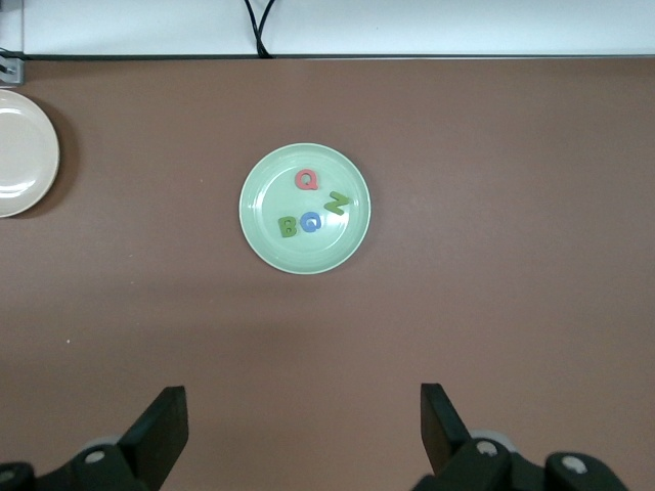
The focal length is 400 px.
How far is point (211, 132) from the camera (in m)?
0.62
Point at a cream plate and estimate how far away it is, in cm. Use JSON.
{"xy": [20, 153], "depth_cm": 62.2}
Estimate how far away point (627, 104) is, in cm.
61.0
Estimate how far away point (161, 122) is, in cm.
62.5
